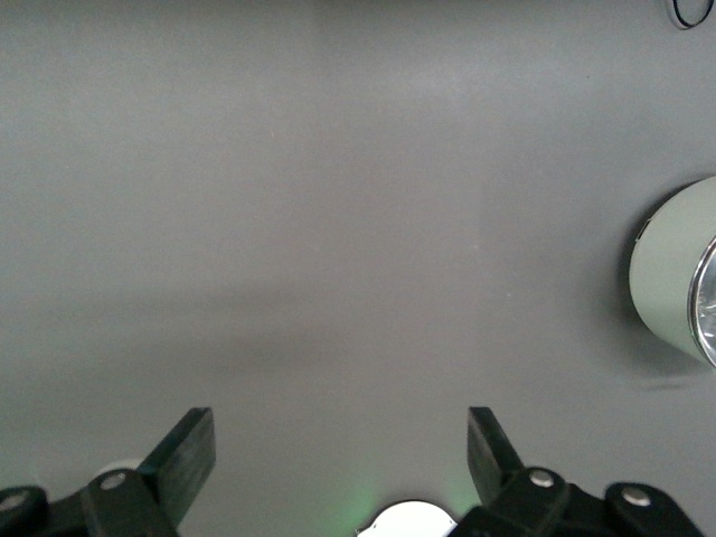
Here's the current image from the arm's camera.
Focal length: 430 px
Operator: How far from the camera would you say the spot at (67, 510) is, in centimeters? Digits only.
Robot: 10.2
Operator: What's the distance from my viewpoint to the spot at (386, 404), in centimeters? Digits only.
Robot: 65.7
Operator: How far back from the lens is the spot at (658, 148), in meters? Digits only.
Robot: 0.559
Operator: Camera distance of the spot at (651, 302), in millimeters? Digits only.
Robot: 545
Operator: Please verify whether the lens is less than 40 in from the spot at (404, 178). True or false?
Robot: true
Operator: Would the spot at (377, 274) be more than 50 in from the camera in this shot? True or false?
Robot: false
